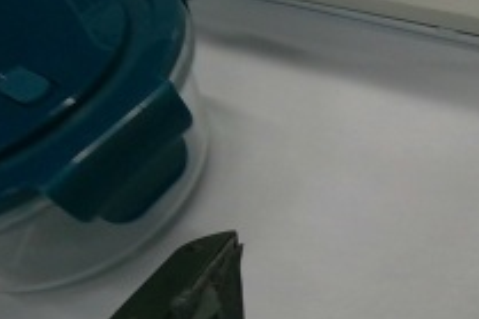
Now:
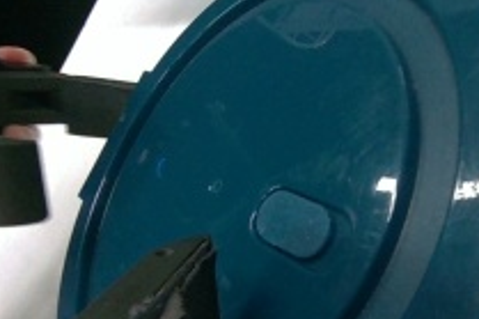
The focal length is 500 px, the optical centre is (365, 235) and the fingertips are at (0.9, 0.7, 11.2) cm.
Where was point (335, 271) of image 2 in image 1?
[42, 112]
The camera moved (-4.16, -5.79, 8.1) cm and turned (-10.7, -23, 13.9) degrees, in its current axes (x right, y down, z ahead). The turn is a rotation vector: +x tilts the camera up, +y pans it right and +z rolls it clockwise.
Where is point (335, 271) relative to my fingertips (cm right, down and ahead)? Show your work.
Match in image 1: (42, 112)
Lens distortion: small
Corrected for the turn = (42, 112) rotated by (10.7, 23, -13.9) degrees = (242, 87)
Parallax in y = 87 − 271 = -184 px
Pixels from centre = 87 − 235 = -148 px
Depth = (focal length × move down − pixels from centre × move ahead) ÷ parallax = (500 × (-5.79) − (-148) × 8.1) ÷ (-184) = (-2895 − (-1198.8)) ÷ (-184) = -1696.2 ÷ (-184) = 9.2 cm
Right of the camera = (x − centre x) × depth ÷ focal length = (335 − 365) × 9.2 ÷ 500 = -0.6 cm
Down from the camera = (y − centre y) × depth ÷ focal length = (271 − 235) × 9.2 ÷ 500 = 0.7 cm
From the fingertips = (right, down, depth) − fingertips = (-0.6, 0.7, 9.2) − (0.9, 0.7, 11.2) = (-1.5, 0.0, -2.0) cm
Between the fingers? yes
